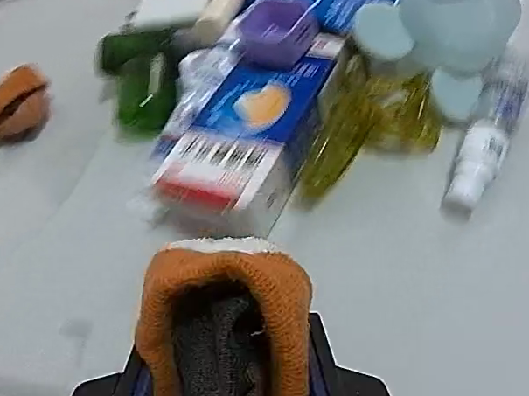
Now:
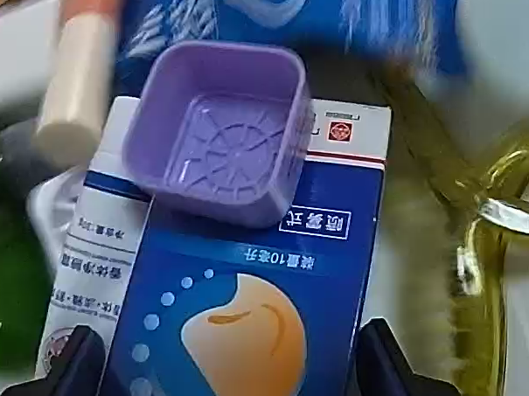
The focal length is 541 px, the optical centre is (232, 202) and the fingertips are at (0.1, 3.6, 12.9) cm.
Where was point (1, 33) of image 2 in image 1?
out of view
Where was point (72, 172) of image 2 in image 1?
[206, 49]
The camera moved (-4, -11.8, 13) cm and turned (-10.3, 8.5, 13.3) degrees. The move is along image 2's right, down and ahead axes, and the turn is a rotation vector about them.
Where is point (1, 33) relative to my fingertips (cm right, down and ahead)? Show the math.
Same point in image 1: out of view, so can't triangulate
Depth ≈ 16.2 cm
Right of the camera ≈ -7.7 cm
Down from the camera ≈ -5.6 cm
From the fingertips = (right, down, depth) − fingertips = (-7.7, -5.6, 16.2) − (0.1, 3.6, 12.9) = (-7.8, -9.2, 3.3) cm
Between the fingers? no
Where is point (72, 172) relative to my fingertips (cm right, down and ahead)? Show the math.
Same point in image 1: (206, 49)
Lens distortion: small
With the camera's turn undone = (206, 49) rotated by (10.3, -8.5, -13.3) degrees = (70, -46)
Parallax in y = -46 − 172 = -218 px
Pixels from centre = -46 − 202 = -248 px
Depth = (focal length × move down − pixels from centre × move ahead) ÷ parallax = (541 × (-11.8) − (-248) × 13) ÷ (-218) = (-6383.8 − (-3224)) ÷ (-218) = -3159.8 ÷ (-218) = 14.5 cm
Right of the camera = (x − centre x) × depth ÷ focal length = (72 − 232) × 14.5 ÷ 541 = -4.3 cm
Down from the camera = (y − centre y) × depth ÷ focal length = (172 − 202) × 14.5 ÷ 541 = -0.8 cm
From the fingertips = (right, down, depth) − fingertips = (-4.3, -0.8, 14.5) − (0.1, 3.6, 12.9) = (-4.4, -4.4, 1.6) cm
Between the fingers? no
